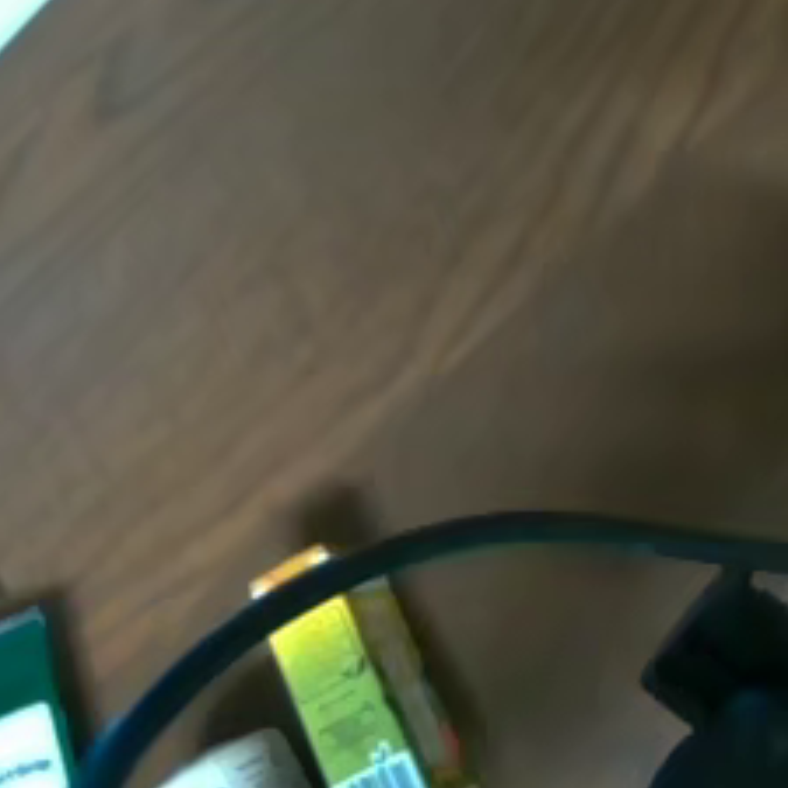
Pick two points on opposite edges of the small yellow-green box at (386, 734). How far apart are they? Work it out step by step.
True size ≈ 5.6 cm
Opposite edges: (321, 763), (443, 709)
Apparent size = √((443 − 321)² + (763 − 709)²) = 133 px
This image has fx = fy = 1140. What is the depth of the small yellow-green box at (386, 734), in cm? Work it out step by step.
Distance = focal length × true size ÷ apparent size = 1140 × 5.6 ÷ 133 = 48.0 cm
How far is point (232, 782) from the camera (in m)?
0.456
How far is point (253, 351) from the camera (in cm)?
56.8
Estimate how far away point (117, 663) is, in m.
0.558
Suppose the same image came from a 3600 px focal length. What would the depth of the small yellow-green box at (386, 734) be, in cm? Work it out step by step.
Distance = focal length × true size ÷ apparent size = 3600 × 5.6 ÷ 133 = 151.6 cm
